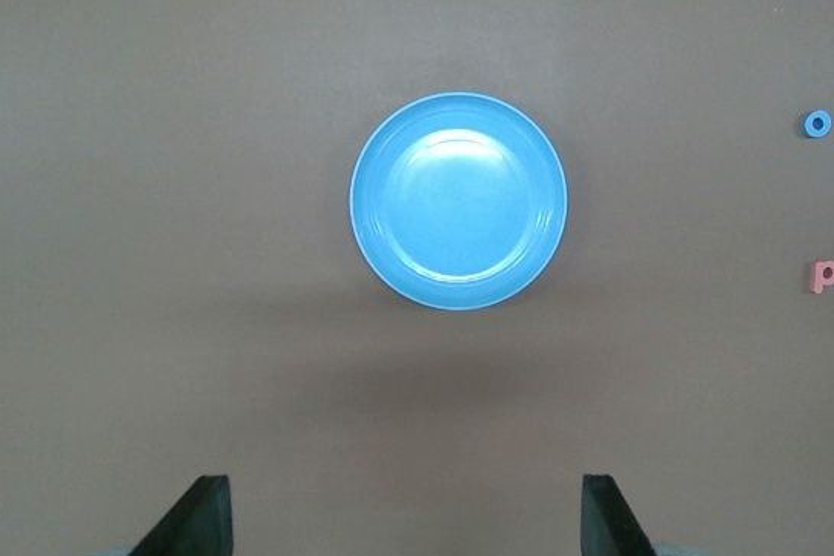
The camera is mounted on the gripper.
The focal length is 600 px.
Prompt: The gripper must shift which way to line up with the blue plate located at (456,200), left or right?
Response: Right.

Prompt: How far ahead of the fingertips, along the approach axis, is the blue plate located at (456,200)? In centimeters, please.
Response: About 40.4 cm.

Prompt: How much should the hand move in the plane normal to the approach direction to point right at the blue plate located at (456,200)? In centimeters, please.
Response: Right: 2.0 cm / up: 8.6 cm.

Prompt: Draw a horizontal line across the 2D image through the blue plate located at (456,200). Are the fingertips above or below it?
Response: Below.

